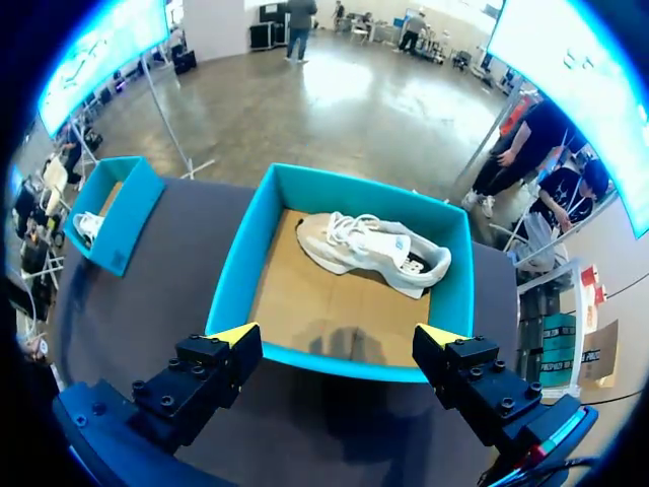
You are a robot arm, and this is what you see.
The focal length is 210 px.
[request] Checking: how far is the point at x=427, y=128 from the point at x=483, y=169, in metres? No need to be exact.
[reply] 1.01
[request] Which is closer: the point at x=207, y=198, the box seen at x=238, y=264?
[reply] box seen at x=238, y=264
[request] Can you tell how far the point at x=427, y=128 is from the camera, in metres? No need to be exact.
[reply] 2.06
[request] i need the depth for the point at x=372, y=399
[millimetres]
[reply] 331
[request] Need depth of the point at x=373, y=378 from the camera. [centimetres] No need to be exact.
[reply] 23
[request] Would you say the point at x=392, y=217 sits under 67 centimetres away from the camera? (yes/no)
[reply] yes
